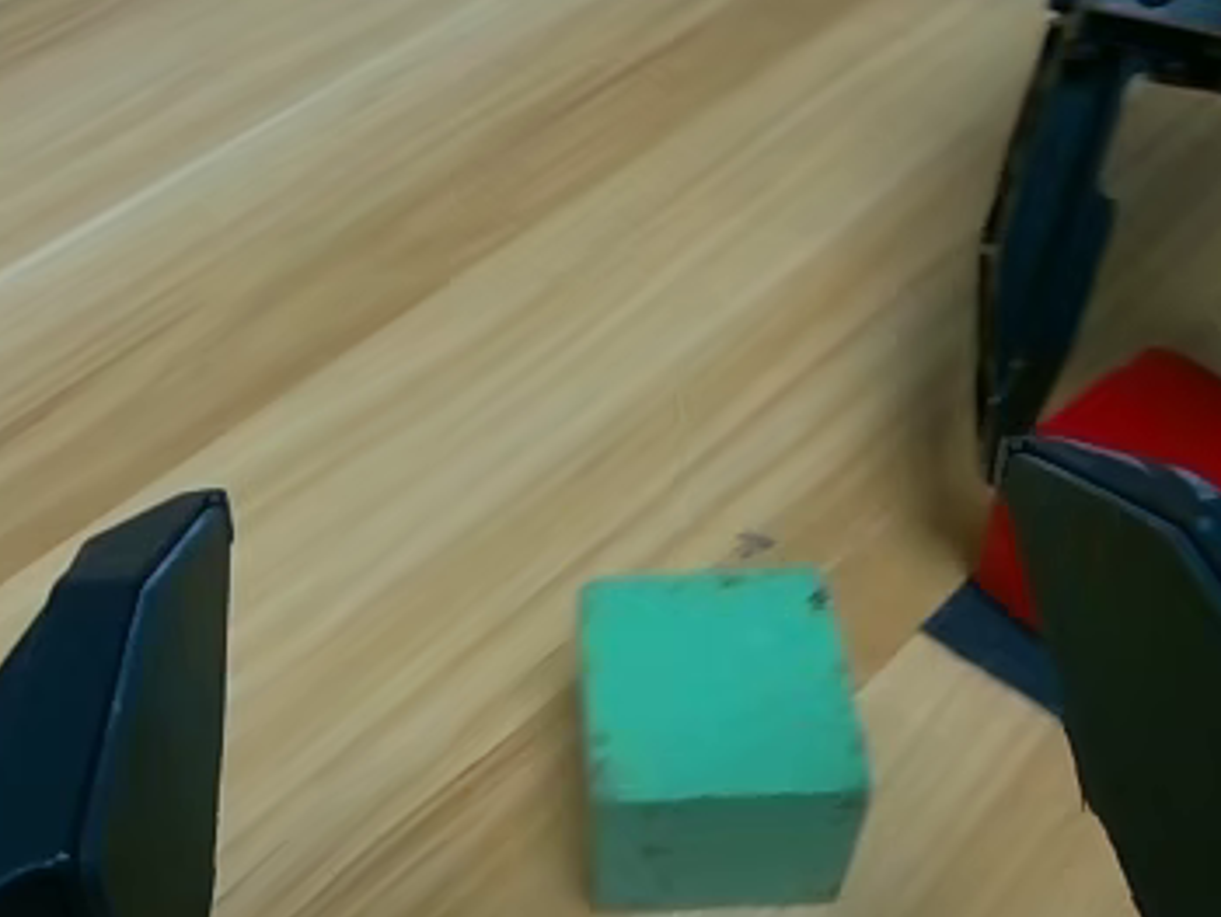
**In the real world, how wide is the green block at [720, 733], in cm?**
4.2 cm.

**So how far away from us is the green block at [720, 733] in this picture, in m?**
0.205 m.

